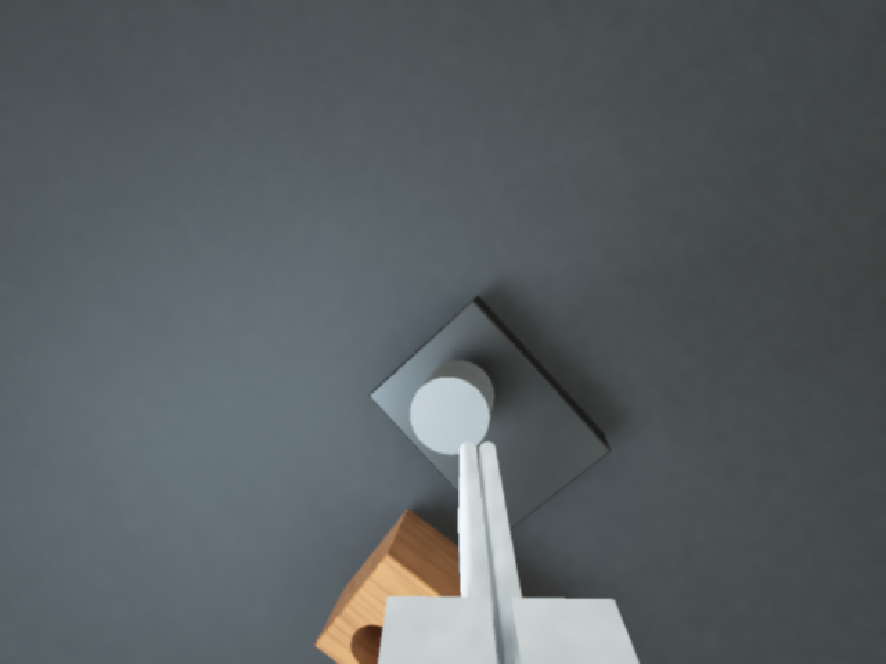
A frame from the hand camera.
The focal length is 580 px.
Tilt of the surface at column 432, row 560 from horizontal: 90°
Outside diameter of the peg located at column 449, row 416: 2.3 cm
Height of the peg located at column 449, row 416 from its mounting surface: 2.3 cm
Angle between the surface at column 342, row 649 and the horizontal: 1°
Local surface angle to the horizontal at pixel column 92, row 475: 0°
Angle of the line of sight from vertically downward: 12°
